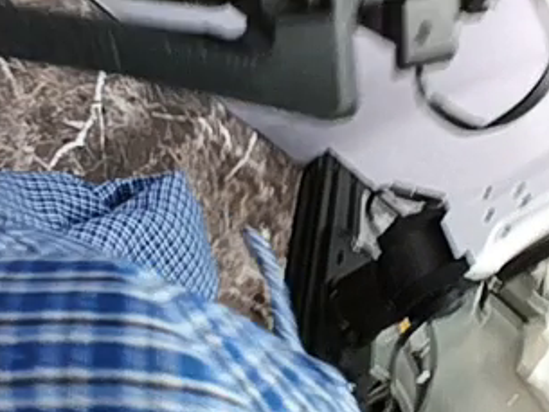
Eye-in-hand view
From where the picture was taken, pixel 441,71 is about 624 millimetres away.
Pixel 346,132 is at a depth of 691 millimetres.
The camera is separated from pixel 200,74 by 104 millimetres.
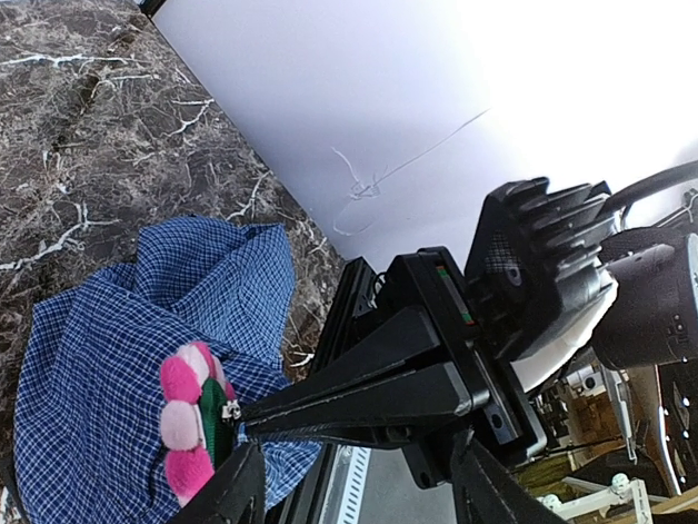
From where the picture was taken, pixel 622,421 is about 515 millimetres away.
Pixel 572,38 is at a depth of 519 millimetres.
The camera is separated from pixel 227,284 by 387 millimetres.
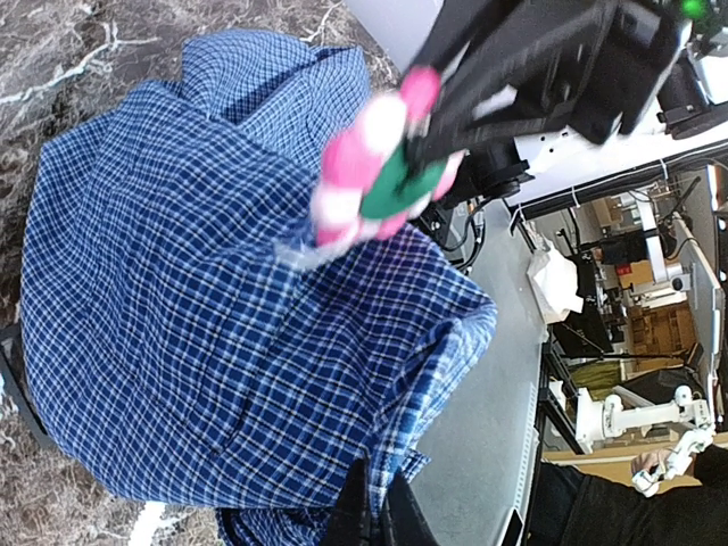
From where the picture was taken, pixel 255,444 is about 125 millimetres away.
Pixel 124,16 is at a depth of 251 millimetres.
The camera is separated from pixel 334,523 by 66 millimetres.
